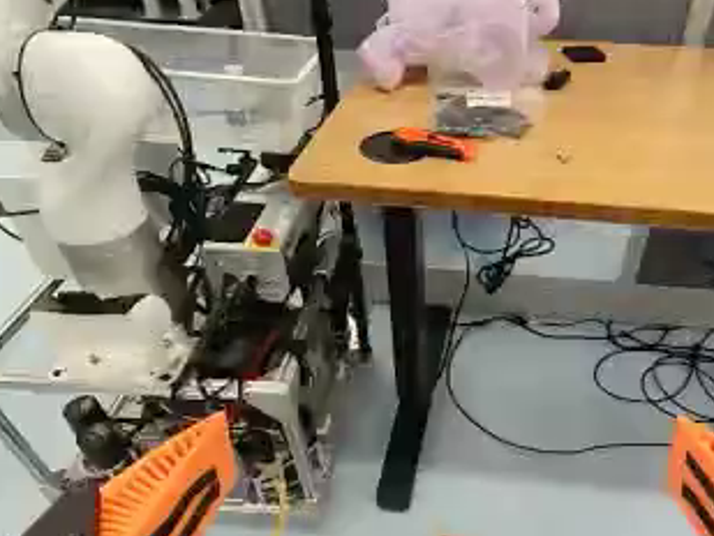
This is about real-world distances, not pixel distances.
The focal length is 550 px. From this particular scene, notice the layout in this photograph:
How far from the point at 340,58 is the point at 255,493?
2.833 ft

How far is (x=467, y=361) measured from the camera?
4.460 feet

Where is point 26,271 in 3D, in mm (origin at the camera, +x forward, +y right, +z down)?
(1884, -1006, 20)

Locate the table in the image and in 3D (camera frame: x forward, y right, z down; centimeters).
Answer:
(680, 155), at (64.2, 40.0, -14.1)

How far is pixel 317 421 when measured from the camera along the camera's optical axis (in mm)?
987

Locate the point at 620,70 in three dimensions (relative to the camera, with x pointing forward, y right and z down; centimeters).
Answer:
(90.9, 44.9, -33.9)

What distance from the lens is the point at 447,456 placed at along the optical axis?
1.133 meters

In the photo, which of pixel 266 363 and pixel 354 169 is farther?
pixel 266 363

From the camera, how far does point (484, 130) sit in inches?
28.33

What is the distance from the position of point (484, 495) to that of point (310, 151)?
75.2 centimetres

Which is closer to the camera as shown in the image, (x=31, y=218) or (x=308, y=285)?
(x=31, y=218)

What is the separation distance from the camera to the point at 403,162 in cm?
67.5

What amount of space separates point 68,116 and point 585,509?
1.032 meters

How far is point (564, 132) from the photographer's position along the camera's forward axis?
71.7 cm

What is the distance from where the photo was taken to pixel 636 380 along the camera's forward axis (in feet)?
4.079

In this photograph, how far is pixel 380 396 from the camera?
4.235 ft

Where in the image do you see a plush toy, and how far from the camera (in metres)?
(488, 28), 0.783 metres

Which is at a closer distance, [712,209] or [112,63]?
[712,209]

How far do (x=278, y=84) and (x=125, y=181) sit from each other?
28.5 centimetres
